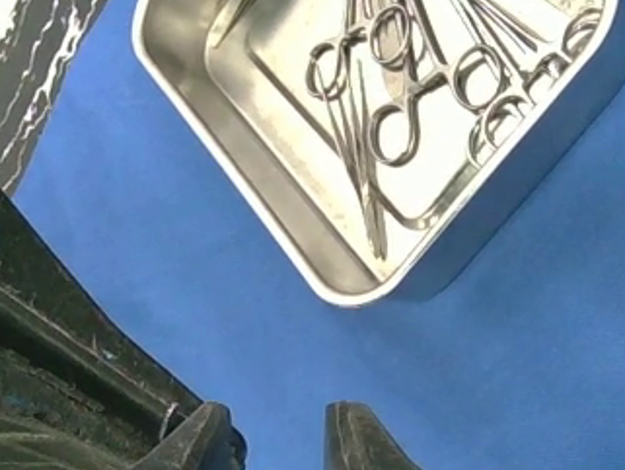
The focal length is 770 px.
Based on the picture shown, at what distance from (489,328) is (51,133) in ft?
1.194

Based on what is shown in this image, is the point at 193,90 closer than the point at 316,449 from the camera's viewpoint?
No

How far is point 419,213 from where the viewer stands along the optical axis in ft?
1.101

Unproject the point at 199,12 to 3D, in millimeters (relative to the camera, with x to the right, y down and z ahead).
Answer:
(-62, -121, 440)

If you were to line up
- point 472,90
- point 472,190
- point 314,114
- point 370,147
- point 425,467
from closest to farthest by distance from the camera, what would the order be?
point 472,190
point 425,467
point 472,90
point 370,147
point 314,114

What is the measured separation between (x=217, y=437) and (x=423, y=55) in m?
0.266

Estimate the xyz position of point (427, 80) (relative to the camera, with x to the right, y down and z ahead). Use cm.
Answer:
(5.0, -6.6, 34.3)

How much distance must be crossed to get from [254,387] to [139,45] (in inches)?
7.46

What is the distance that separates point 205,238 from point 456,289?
0.158 meters

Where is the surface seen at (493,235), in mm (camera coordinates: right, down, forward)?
(73, 0, 310)

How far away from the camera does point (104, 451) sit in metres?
0.147

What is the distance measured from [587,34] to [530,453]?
0.527 ft

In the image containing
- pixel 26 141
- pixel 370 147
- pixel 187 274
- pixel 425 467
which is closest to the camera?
pixel 425 467

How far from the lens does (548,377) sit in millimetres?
283

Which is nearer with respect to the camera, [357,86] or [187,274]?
[357,86]

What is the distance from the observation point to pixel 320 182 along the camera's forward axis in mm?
376

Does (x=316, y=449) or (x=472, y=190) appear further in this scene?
(x=316, y=449)

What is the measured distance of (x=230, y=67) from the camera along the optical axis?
43.6 cm

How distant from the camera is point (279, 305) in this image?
1.235ft

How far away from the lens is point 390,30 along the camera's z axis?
1.203 ft

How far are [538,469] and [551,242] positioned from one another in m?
0.086

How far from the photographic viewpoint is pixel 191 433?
117 millimetres

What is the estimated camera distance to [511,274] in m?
0.301
